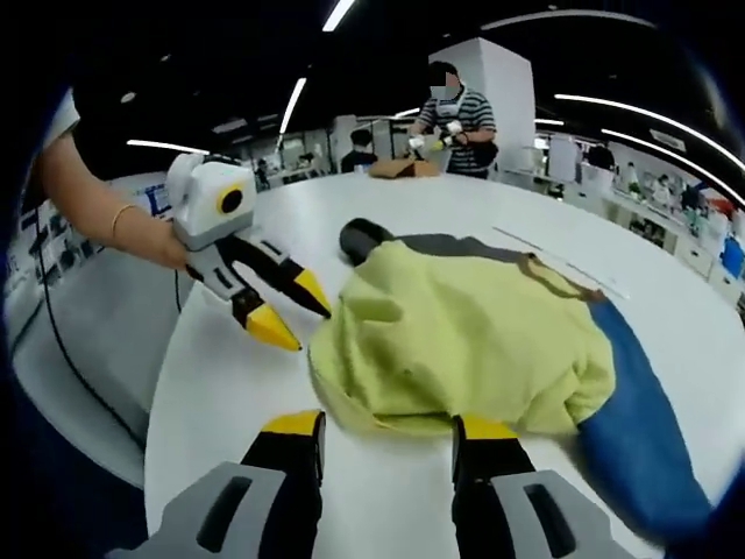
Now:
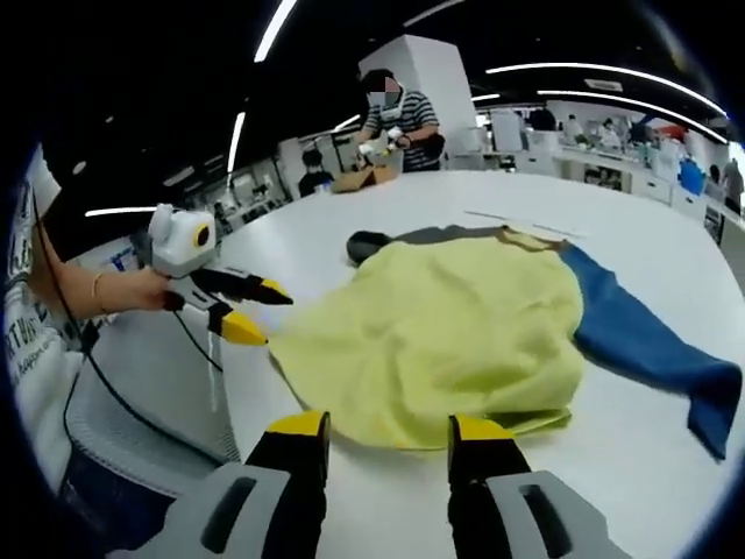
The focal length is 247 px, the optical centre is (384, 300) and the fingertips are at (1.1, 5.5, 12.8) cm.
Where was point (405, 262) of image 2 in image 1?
[404, 270]
